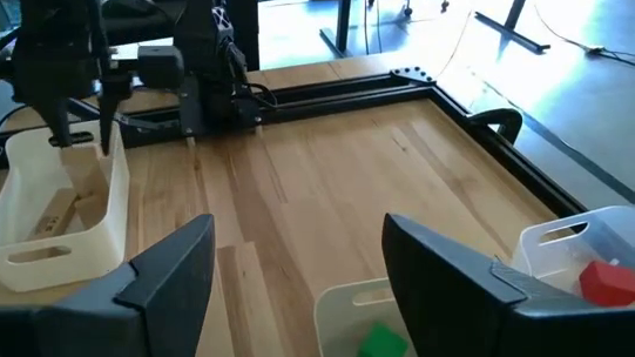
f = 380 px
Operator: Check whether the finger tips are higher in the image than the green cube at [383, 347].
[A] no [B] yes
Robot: B
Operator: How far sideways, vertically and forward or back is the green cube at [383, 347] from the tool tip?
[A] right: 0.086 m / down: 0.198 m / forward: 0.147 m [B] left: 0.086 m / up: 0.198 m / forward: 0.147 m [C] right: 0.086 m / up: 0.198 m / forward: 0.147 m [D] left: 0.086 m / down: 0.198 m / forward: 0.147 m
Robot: A
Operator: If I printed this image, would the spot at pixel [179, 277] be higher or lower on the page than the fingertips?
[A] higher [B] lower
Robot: B
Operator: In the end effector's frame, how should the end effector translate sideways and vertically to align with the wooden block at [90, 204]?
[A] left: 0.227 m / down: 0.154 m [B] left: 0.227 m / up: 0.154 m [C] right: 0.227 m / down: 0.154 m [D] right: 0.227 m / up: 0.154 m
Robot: A
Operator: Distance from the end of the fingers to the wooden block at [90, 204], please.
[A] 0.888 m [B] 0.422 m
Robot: B
